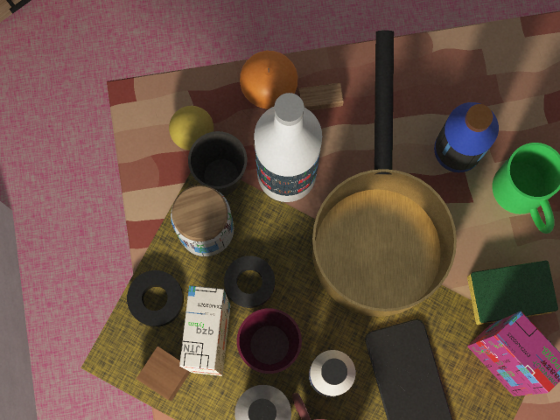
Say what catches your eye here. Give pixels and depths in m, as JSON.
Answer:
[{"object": "cube", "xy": [163, 374], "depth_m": 1.307}]

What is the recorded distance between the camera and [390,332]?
135.4cm

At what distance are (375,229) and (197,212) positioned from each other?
24.6 centimetres

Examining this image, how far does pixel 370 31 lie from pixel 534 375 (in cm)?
114.2

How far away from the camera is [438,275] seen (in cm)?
134.5

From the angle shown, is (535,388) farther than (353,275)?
No

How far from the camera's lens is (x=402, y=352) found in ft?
4.43

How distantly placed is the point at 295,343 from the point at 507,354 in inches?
10.09

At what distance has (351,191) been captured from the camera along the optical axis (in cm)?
136.9

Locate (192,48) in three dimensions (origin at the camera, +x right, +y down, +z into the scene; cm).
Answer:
(-17.3, -32.1, 217.5)

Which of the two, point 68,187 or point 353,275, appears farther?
point 68,187

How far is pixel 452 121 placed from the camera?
1.29 metres

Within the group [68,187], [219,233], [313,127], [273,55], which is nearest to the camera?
[313,127]

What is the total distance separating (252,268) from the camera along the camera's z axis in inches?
53.48

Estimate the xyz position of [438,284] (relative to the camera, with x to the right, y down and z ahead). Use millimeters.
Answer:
(186, 88, 1278)

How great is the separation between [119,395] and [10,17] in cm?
78.4

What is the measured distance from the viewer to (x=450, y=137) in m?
1.30

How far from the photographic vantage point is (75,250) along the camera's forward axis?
2099 millimetres
